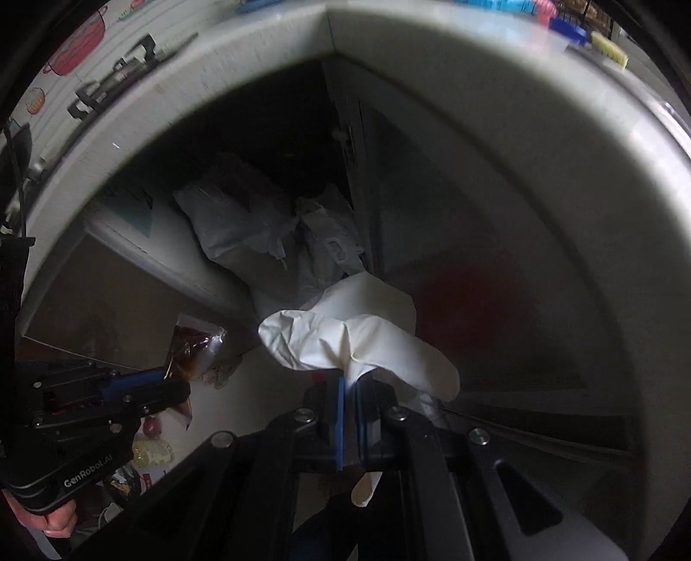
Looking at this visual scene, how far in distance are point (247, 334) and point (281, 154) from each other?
49.4cm

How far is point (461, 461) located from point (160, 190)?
0.585 m

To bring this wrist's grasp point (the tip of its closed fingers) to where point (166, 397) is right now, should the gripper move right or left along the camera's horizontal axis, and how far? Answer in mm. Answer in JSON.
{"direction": "left", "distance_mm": 114}

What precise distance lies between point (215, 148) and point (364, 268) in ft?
1.489

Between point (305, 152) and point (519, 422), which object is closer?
point (519, 422)

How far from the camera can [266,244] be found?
47.8 cm

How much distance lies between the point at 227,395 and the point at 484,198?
36.90 inches

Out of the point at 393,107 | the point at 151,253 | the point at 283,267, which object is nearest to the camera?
the point at 393,107

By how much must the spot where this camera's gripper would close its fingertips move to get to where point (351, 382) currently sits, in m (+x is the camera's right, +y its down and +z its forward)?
(0.000, 0.000, -0.027)

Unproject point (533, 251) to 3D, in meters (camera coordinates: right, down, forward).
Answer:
(0.085, -0.019, 0.096)

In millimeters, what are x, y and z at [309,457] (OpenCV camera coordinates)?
(-11, 47, 64)

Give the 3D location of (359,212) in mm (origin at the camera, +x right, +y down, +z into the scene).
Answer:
(21, -150, 470)

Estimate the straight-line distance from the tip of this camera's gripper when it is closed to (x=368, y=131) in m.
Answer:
0.222

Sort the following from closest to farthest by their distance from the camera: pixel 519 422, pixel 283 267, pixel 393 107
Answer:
1. pixel 393 107
2. pixel 519 422
3. pixel 283 267

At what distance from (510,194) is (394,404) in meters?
0.098

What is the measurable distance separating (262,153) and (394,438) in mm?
521

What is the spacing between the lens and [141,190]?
32.9cm

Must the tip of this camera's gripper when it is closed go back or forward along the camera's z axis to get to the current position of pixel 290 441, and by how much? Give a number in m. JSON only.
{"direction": "back", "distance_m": 0.065}

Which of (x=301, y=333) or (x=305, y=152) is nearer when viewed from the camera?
(x=301, y=333)

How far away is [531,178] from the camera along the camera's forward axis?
0.071 meters

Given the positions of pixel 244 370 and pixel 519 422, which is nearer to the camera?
pixel 519 422

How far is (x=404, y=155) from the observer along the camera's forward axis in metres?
0.182

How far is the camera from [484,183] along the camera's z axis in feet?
0.350

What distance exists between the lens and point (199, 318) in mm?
506

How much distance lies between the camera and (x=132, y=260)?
280 mm

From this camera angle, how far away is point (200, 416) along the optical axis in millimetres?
780

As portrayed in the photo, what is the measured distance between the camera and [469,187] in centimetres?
12.4
